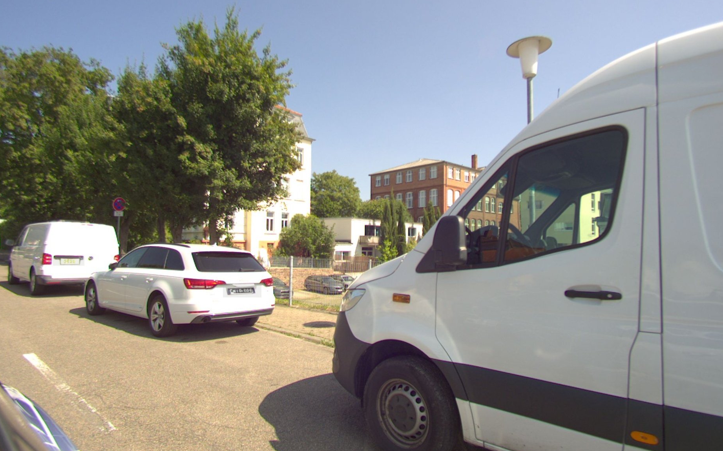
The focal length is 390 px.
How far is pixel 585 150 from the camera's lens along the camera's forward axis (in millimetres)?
2165

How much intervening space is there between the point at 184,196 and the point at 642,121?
14.1 meters

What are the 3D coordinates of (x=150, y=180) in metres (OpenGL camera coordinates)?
(-7.31, 1.50, -13.32)

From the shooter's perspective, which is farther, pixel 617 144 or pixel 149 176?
pixel 149 176

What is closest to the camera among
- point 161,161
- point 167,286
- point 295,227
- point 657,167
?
point 657,167

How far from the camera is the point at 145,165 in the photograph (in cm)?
1330

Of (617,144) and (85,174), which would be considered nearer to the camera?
(617,144)

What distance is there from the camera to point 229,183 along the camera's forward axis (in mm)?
12445

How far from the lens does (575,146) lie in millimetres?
2169

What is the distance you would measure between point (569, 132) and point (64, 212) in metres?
29.6

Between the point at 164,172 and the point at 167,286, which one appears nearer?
the point at 167,286

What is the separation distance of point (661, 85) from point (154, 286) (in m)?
6.43

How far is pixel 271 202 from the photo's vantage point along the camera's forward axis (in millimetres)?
14413

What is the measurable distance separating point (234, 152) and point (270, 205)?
2705 millimetres

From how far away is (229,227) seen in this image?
533 inches

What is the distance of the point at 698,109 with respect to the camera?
6.10 feet

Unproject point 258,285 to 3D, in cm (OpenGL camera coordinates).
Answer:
(-169, -95, -631)

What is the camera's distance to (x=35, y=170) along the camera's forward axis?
74.0ft

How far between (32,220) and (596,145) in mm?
32198

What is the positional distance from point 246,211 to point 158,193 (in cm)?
342

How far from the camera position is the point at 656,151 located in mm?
1904

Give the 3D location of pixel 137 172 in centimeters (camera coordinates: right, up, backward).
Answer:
(-747, 172, -1283)

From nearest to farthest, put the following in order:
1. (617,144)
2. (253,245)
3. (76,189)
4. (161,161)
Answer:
(617,144)
(161,161)
(76,189)
(253,245)
